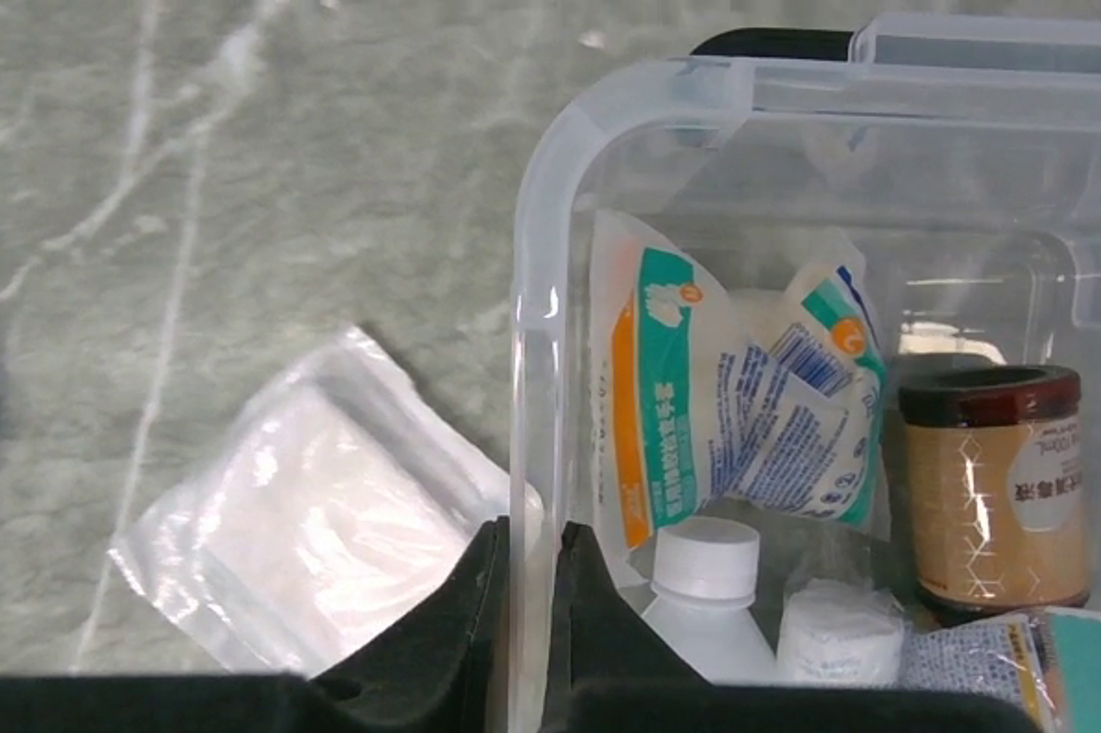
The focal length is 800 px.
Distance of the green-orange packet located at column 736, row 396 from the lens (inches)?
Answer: ~7.5 inches
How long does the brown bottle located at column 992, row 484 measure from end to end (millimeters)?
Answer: ~64 millimeters
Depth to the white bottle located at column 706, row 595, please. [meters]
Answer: ~0.189 meters
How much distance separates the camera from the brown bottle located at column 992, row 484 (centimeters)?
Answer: ~20.2 centimeters
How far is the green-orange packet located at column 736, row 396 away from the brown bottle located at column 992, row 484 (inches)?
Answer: ~2.8 inches
